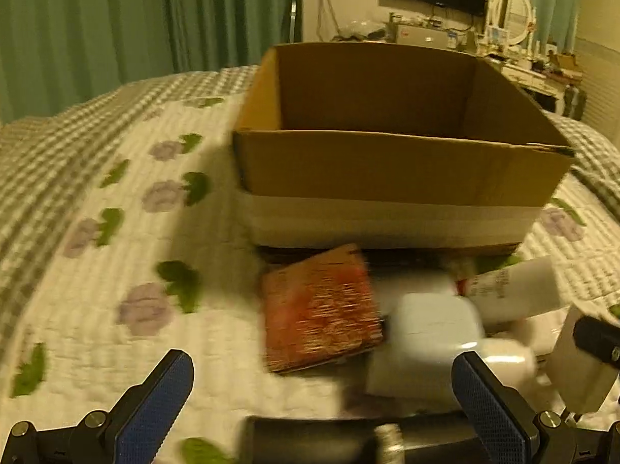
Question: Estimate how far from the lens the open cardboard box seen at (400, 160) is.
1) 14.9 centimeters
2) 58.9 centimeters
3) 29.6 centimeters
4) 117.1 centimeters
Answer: 1

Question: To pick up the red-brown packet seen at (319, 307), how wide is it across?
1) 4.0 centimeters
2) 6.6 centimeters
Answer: 2

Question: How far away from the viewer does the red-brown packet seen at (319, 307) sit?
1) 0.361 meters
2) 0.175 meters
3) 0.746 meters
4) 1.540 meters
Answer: 2

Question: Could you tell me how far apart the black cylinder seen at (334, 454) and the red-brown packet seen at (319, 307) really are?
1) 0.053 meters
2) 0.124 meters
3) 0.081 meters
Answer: 3

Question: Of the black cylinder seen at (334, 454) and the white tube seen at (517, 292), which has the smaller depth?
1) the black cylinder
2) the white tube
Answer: 1

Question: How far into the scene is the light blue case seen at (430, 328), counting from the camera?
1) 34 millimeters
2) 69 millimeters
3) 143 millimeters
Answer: 3

